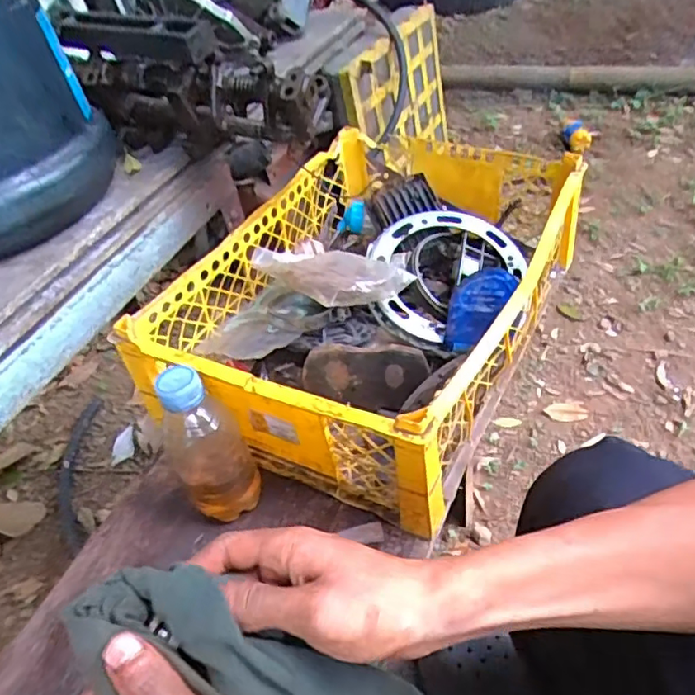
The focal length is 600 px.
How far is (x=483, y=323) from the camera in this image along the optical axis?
0.570m

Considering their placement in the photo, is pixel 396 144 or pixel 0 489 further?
pixel 396 144

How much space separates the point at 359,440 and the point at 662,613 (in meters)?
0.242

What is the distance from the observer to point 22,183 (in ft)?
1.624

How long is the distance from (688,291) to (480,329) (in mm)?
820

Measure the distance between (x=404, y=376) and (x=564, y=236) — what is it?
0.845ft

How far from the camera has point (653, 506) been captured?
1.055 feet

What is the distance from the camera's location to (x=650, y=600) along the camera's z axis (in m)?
0.301

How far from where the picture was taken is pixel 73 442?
1.164 m

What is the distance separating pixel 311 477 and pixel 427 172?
0.395m

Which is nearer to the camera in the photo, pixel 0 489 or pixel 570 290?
pixel 0 489

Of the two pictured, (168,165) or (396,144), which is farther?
(396,144)

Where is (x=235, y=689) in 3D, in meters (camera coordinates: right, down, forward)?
(-0.051, 0.157, 0.270)

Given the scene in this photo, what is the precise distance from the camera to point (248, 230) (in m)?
0.653

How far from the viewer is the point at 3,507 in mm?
1068

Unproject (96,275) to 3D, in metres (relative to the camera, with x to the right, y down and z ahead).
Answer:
(-0.220, -0.063, 0.546)

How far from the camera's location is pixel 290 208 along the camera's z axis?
0.702 metres

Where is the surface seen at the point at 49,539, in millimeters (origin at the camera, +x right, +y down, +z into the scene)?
(-504, 325, 1023)

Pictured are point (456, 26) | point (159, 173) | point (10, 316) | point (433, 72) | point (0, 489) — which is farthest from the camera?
point (456, 26)

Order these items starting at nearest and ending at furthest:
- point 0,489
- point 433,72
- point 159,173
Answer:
1. point 159,173
2. point 0,489
3. point 433,72

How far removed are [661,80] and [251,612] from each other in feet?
5.279

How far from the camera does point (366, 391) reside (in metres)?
0.587

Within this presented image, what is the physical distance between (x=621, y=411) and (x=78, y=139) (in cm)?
92.1
